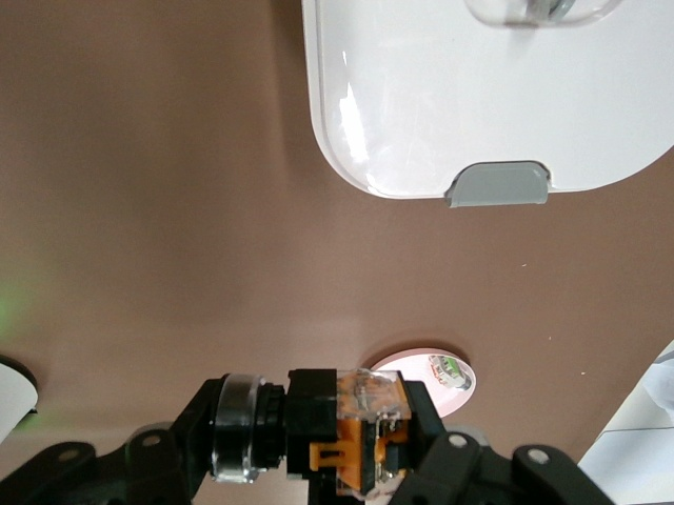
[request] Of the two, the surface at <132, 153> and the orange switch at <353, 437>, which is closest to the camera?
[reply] the orange switch at <353, 437>
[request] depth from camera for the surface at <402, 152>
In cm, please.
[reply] about 23.9 cm
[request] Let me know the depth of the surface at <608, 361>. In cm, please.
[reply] about 64.1 cm
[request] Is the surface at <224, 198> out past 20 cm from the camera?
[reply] yes
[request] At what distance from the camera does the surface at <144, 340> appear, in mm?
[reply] about 532 mm
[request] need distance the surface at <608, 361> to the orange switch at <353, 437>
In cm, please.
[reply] about 67.5 cm
